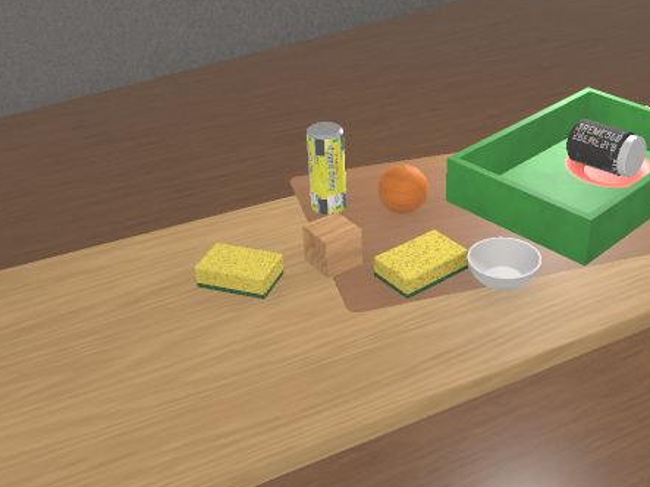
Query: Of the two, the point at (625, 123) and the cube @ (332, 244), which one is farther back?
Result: The point at (625, 123)
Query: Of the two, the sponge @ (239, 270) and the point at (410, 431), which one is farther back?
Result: The point at (410, 431)
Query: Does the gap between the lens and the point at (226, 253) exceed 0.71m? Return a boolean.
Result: True
